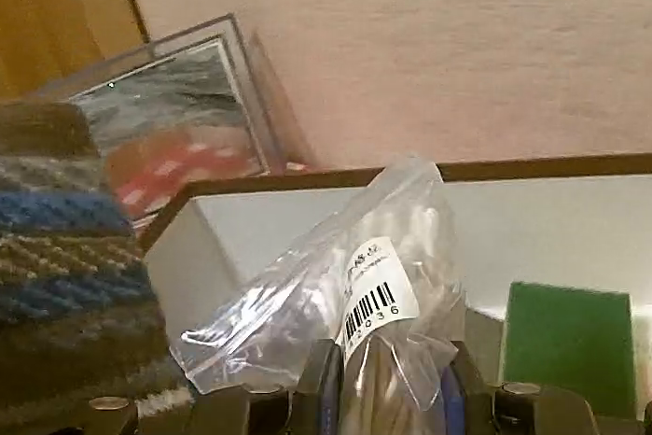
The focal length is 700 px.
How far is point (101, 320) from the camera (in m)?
0.232
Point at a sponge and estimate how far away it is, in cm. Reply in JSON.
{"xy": [568, 340], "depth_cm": 35.5}
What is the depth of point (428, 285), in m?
0.139
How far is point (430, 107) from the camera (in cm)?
56.9
